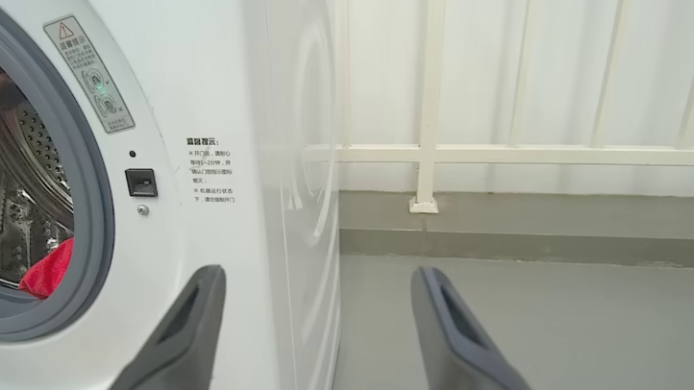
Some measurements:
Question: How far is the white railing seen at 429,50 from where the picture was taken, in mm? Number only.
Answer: 1196

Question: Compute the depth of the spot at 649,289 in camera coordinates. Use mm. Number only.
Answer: 1097

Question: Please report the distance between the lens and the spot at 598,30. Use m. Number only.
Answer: 1.250

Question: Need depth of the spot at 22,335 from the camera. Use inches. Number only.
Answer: 16.5

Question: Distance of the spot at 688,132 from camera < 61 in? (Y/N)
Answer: Y

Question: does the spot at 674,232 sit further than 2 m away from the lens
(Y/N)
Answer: N

